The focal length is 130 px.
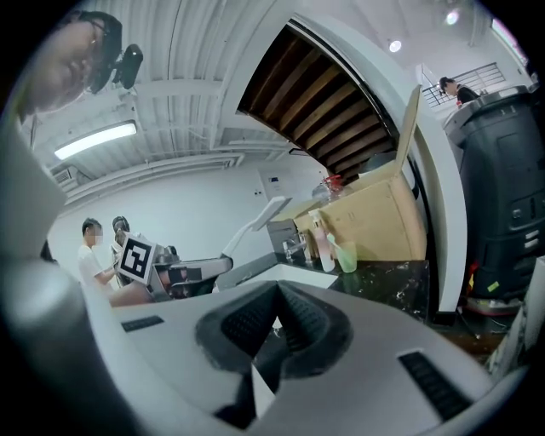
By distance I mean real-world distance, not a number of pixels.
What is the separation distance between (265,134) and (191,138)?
4.796ft

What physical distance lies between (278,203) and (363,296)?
13.50 inches

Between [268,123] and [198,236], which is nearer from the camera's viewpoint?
[268,123]

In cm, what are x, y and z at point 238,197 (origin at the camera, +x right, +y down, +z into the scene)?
(-83.2, -38.4, 266.0)

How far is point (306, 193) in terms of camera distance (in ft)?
12.124

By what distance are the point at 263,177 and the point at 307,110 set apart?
1880 millimetres

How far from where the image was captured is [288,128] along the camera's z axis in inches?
70.05

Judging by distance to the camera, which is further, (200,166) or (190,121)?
(200,166)

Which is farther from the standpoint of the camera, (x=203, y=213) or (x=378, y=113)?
(x=203, y=213)

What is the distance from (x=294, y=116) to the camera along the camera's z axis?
4.978 feet

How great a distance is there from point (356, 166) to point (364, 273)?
249.1cm

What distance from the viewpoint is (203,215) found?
2.246 metres

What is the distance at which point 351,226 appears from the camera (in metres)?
0.436

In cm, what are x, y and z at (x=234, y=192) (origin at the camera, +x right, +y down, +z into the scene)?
(-90.7, -51.3, 264.8)

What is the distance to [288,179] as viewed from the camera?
11.423ft

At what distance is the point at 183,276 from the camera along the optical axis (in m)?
0.169

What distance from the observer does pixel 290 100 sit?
1372mm

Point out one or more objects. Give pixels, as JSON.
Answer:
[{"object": "squeegee blade", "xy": [263, 212]}]
